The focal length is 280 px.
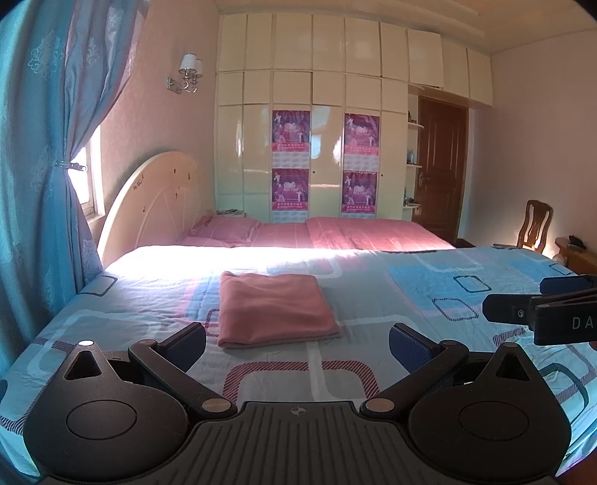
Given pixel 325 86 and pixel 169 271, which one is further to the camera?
pixel 325 86

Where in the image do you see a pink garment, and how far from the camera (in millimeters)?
(274, 309), 569 millimeters

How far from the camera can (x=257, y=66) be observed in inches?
94.58

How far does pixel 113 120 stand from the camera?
36.84 inches

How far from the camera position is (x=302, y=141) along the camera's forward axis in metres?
2.799

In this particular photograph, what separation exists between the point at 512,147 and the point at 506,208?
2.674 feet

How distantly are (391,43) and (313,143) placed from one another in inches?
62.56

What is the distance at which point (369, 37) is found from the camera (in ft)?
7.537

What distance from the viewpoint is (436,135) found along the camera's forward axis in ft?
10.891

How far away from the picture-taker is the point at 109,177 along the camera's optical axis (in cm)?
100.0

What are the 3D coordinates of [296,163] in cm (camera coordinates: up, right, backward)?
(103.2, -6.0, -288.5)

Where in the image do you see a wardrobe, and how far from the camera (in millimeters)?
(325, 123), 2734 millimeters

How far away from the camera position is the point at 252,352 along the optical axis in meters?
0.477

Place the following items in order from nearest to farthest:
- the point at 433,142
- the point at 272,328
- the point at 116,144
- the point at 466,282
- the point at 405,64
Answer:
the point at 272,328, the point at 466,282, the point at 116,144, the point at 405,64, the point at 433,142

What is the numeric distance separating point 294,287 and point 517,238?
3344mm

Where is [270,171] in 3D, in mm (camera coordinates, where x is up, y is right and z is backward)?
(939, -336, -2895)

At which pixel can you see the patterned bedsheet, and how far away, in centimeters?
[373, 294], 70.5 centimeters

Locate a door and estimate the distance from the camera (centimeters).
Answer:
(440, 164), 349.2 centimeters

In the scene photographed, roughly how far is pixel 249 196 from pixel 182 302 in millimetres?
2500

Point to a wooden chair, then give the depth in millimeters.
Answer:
(535,224), 2279 millimeters

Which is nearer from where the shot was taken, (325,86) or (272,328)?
(272,328)

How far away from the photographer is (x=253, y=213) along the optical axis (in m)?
3.040

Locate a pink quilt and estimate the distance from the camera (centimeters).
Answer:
[358,233], 203.6 centimeters
